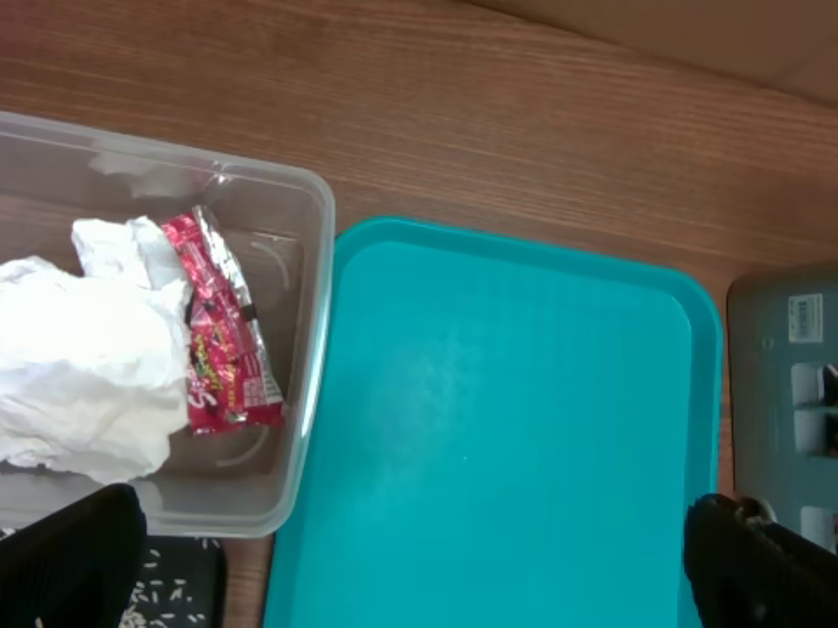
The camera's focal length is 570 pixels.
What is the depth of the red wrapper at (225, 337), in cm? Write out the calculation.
Actual size ≈ 12.9 cm
Edges: (209, 217), (238, 428)
Apparent size = √((238 - 209)² + (428 - 217)²) = 213 px
Distance = focal length × actual size / apparent size = 570 × 12.9 / 213 = 34.5 cm
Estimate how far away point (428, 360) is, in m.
0.394
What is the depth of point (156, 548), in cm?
34.0
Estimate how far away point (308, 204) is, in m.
0.310
